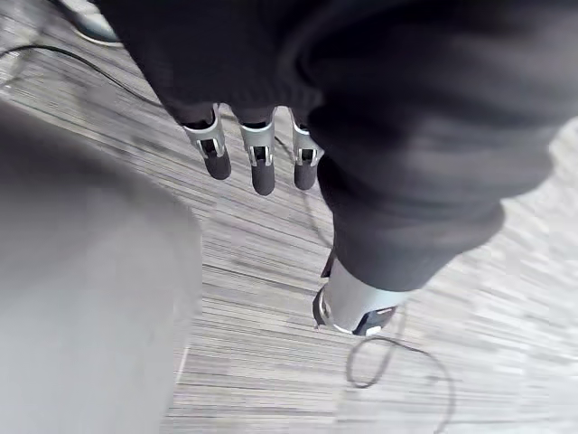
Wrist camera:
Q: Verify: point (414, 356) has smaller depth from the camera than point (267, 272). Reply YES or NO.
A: NO
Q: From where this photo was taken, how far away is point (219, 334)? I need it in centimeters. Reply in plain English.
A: Maybe 61.5 centimeters.
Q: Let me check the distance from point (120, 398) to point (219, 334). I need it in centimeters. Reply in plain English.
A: Roughly 51.3 centimeters.
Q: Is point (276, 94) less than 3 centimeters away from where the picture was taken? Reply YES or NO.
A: NO
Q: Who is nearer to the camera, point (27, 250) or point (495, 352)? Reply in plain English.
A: Point (27, 250) is closer.
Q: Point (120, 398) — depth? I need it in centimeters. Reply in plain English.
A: I'd say 13.5 centimeters.
